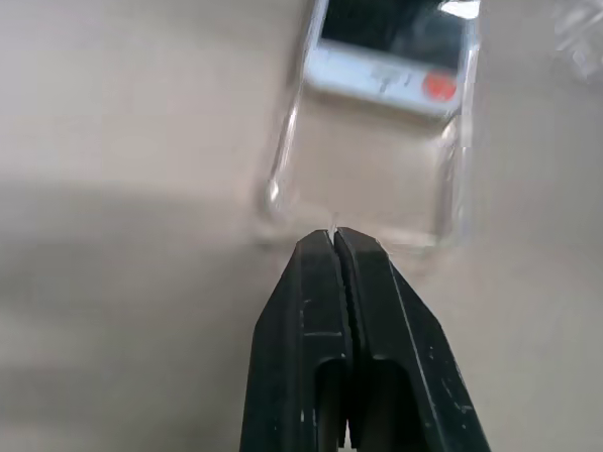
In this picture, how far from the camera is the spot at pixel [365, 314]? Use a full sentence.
The distance from the camera to the spot at pixel [365, 314] is 64 mm.
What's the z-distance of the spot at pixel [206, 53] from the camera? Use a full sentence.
By my estimate, the spot at pixel [206, 53] is 126 mm from the camera.
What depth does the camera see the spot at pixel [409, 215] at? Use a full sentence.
Measured from the camera, the spot at pixel [409, 215] is 116 mm away.
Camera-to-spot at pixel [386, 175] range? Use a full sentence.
The camera sees the spot at pixel [386, 175] at a depth of 119 mm.
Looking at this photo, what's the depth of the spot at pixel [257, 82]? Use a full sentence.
The spot at pixel [257, 82] lies at roughly 124 mm from the camera.
